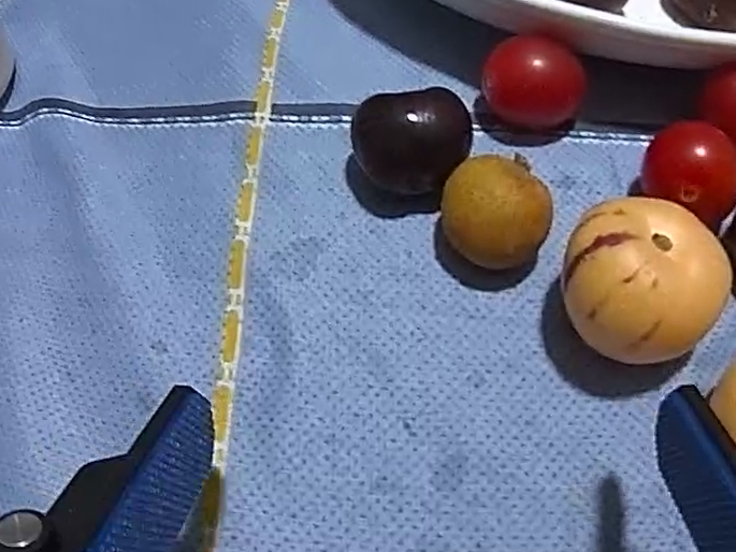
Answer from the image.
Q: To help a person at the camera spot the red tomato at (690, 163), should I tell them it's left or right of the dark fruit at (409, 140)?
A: right
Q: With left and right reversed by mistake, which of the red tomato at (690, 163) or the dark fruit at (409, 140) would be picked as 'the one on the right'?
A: the dark fruit
